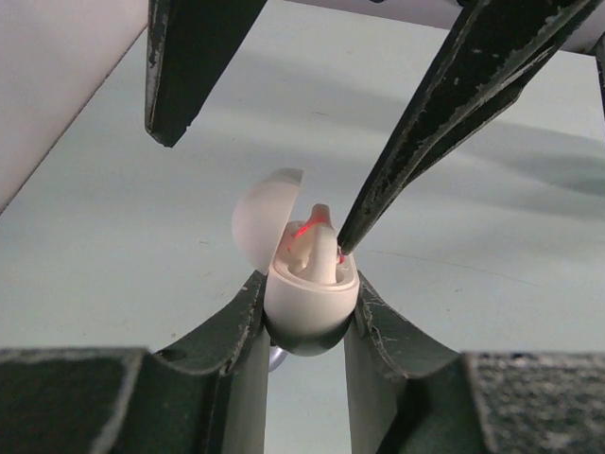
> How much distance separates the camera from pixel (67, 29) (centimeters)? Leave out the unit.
51.8
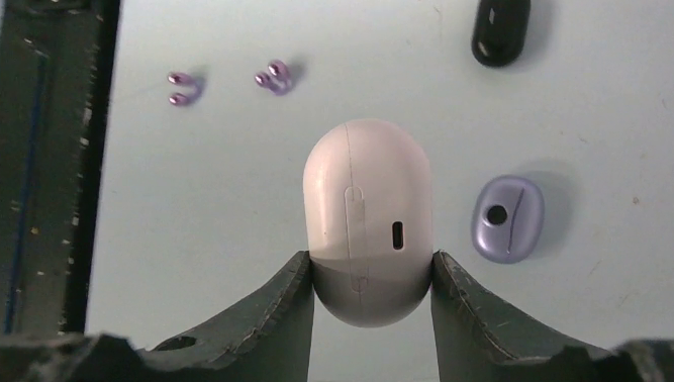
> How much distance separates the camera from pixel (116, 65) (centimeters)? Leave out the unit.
44.4
